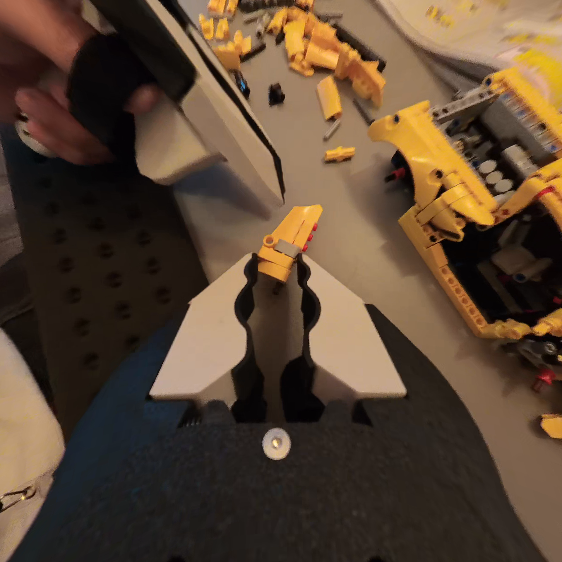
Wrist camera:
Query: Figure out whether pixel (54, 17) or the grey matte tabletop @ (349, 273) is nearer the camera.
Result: pixel (54, 17)
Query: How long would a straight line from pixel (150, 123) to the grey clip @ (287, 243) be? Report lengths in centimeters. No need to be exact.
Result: roughly 9 cm
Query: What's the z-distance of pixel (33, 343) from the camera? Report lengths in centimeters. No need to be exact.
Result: roughly 20 cm
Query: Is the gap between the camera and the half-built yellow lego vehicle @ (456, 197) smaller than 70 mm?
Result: no
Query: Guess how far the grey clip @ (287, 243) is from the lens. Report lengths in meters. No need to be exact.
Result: roughly 0.15 m
